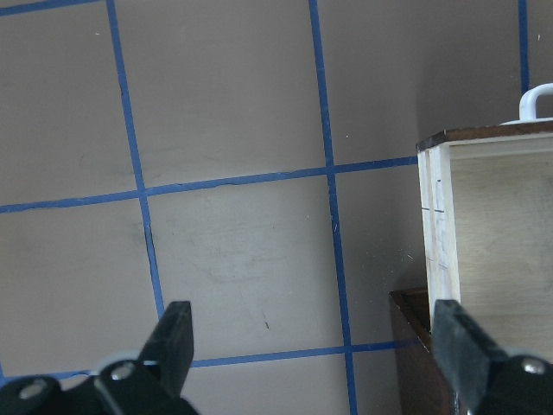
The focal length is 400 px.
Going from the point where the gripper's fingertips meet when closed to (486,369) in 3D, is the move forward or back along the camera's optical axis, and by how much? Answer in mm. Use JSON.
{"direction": "back", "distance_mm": 54}

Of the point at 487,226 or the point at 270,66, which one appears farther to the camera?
the point at 270,66

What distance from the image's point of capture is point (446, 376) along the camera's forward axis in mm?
130

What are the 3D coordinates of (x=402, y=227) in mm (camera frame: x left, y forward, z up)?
(-149, 505, -26)

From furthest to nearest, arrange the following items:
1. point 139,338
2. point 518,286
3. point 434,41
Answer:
point 139,338, point 434,41, point 518,286

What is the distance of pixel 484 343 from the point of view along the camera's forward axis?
4.31 inches

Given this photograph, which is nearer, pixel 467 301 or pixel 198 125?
pixel 467 301

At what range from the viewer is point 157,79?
489 mm

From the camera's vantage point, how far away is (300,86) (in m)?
0.486

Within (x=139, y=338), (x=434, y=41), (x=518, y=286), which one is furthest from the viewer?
(x=139, y=338)

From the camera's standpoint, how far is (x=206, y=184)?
1.656ft

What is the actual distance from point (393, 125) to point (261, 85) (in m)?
0.167

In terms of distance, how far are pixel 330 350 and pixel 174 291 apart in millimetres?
217

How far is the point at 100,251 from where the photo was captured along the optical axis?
52.0 centimetres

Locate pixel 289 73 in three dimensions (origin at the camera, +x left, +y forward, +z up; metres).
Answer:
(-0.007, 0.484, 0.160)

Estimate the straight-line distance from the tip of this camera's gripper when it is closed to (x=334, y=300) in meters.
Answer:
0.375

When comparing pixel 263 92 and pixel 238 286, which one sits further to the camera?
pixel 238 286

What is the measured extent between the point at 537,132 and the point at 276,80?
11.18 inches

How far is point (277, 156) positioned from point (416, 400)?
31.8 cm

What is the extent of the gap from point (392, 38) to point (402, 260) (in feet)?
0.886

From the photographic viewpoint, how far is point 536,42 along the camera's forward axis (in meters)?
0.472

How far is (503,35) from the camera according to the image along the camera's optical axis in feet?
1.547

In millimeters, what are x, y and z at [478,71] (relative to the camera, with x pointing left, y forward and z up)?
(-231, 478, 161)

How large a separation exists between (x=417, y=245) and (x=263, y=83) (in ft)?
0.909

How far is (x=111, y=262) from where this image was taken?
522 mm

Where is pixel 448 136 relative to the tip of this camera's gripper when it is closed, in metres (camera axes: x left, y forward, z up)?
(-0.119, 0.158, 0.094)

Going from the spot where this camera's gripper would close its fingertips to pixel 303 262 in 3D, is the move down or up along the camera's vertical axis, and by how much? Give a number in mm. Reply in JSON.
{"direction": "down", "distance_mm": 32}
